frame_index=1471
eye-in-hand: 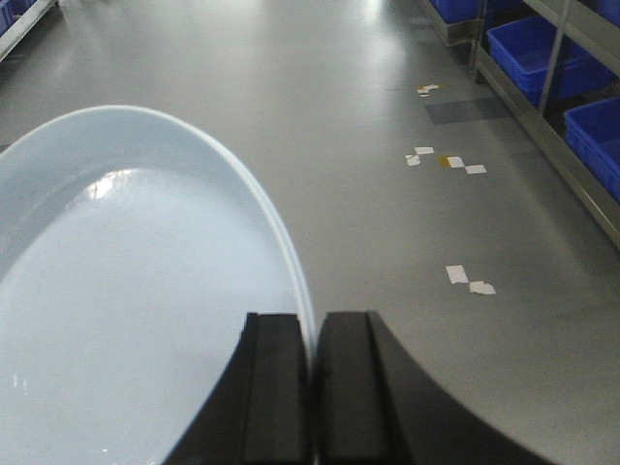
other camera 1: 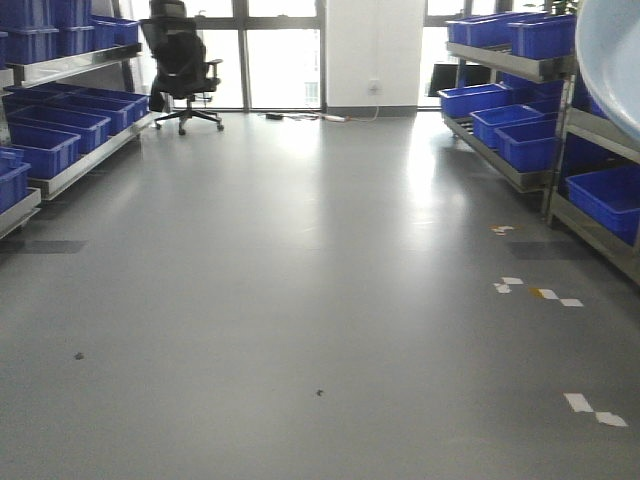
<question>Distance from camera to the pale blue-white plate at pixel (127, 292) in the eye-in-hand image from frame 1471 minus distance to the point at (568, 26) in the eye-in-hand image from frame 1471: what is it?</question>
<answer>Around -131 centimetres.</answer>
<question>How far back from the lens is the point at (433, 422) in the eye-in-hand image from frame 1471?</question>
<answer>Around 7 centimetres.</answer>
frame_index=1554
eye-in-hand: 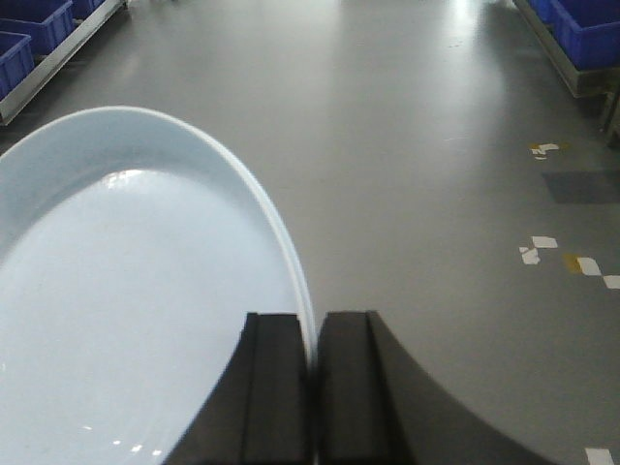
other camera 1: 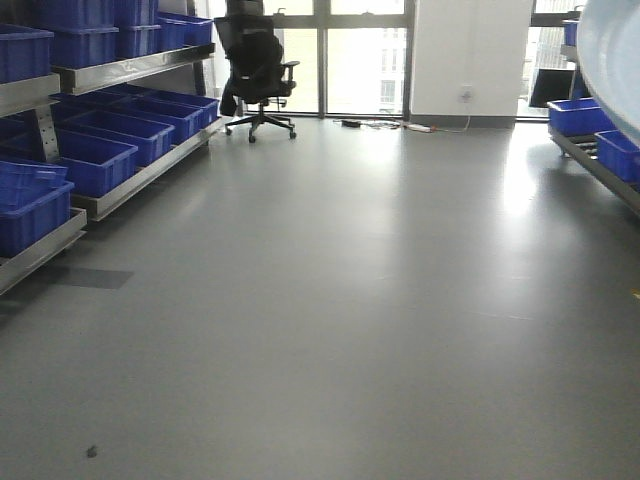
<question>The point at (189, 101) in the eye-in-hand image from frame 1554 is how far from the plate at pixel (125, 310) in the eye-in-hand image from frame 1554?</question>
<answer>Around 136 centimetres.</answer>
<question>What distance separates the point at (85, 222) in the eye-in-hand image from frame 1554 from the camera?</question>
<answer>Around 18 centimetres.</answer>
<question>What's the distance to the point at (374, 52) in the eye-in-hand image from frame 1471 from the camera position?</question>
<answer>Around 278 centimetres.</answer>
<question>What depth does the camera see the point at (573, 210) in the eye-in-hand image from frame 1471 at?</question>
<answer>Around 162 centimetres.</answer>
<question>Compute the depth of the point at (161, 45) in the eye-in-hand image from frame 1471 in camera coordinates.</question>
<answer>Around 308 centimetres.</answer>
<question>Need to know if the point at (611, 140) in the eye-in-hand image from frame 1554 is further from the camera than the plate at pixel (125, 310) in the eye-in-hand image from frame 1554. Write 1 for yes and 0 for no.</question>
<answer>1</answer>
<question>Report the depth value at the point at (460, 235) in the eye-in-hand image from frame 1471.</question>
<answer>Around 157 centimetres.</answer>
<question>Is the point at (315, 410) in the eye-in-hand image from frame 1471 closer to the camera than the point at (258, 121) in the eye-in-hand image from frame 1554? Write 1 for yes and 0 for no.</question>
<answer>1</answer>
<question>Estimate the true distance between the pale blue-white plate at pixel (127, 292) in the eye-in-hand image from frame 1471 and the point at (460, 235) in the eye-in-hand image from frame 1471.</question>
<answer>Around 149 centimetres.</answer>
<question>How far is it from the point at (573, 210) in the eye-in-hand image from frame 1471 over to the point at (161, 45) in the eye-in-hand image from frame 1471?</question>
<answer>Around 258 centimetres.</answer>
